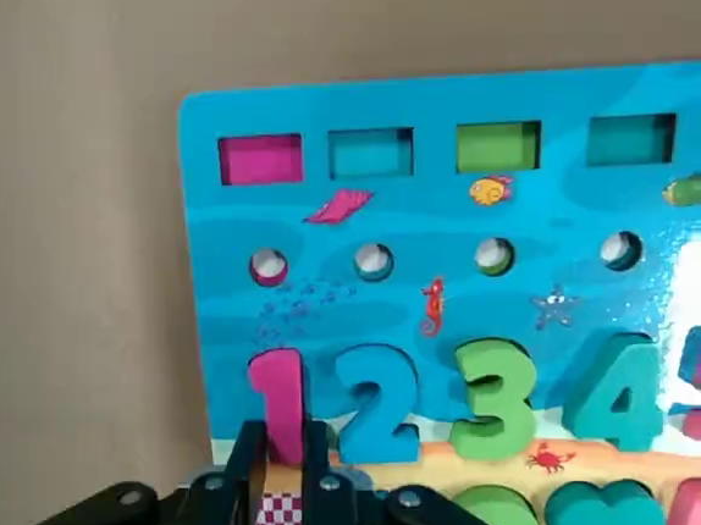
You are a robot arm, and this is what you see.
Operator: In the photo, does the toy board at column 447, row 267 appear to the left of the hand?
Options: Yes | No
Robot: No
